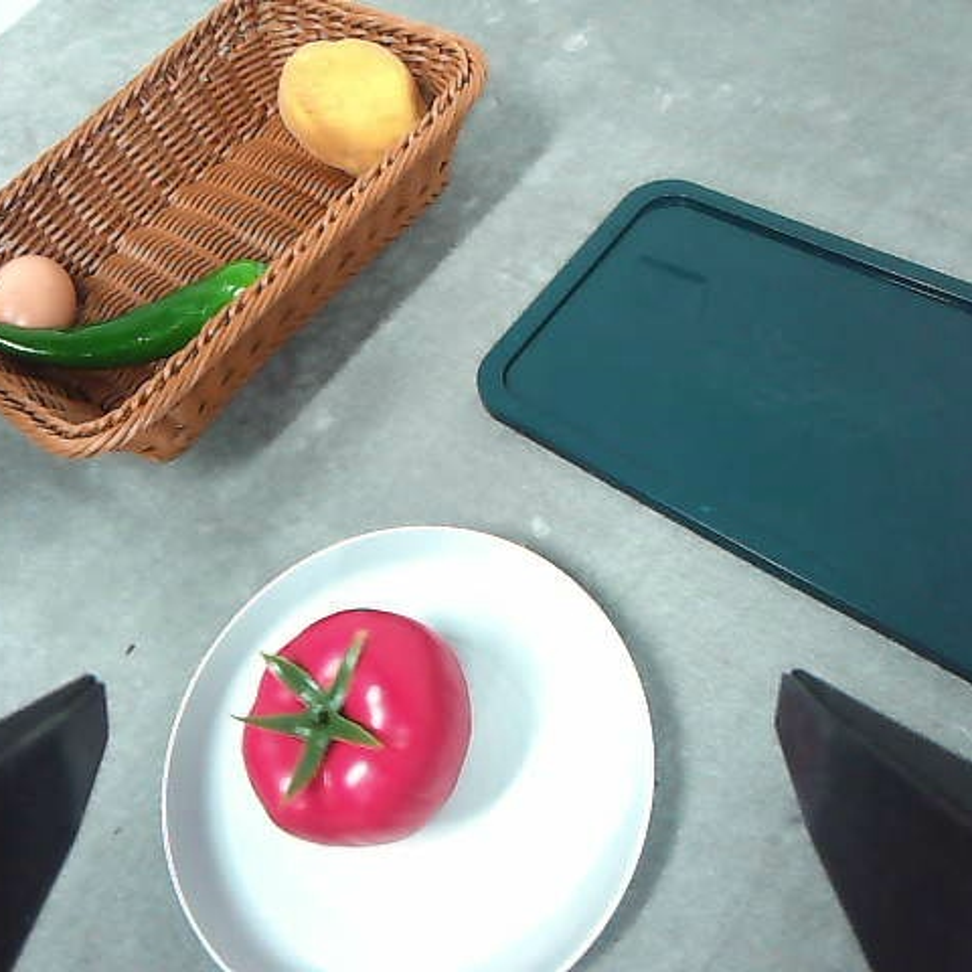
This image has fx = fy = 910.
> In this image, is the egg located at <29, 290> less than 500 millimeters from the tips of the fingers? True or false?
True.
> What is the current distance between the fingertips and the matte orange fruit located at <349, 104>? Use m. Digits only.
0.406
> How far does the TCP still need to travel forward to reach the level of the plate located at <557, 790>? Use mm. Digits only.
163
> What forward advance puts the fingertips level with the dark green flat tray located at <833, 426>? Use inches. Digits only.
10.3
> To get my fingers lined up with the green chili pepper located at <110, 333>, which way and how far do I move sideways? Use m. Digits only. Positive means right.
-0.165
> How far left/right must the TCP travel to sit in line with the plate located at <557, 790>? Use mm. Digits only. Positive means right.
41
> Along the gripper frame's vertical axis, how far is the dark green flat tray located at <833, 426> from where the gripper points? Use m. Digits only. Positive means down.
0.044
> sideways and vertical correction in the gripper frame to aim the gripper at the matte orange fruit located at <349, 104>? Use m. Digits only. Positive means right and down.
[-0.046, -0.083]
